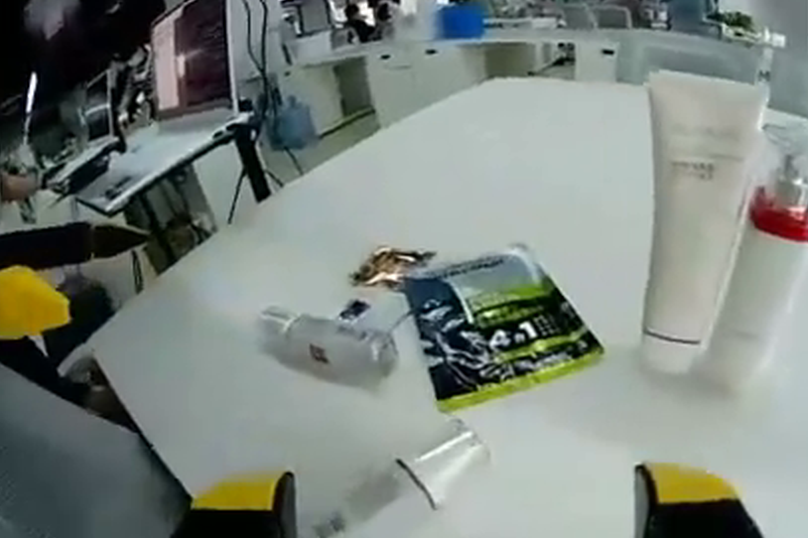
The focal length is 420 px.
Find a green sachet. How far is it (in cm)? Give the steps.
Location: (499, 330)
Edge pixels: (418, 343), (566, 297)
Size in the image = √((566 − 418)² + (343 − 297)²) = 155 px
True size ≈ 12.0 cm
Depth = focal length × true size / size in the image = 420 × 12.0 / 155 = 32.5 cm
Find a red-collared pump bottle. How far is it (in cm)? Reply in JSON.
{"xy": [765, 280], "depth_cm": 17.9}
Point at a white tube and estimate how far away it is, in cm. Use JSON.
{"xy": [697, 219], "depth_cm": 18.7}
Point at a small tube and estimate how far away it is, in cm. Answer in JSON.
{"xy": [396, 493], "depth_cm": 18.7}
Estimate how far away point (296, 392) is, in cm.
28.3
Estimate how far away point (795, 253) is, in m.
0.16
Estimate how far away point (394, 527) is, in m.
0.20
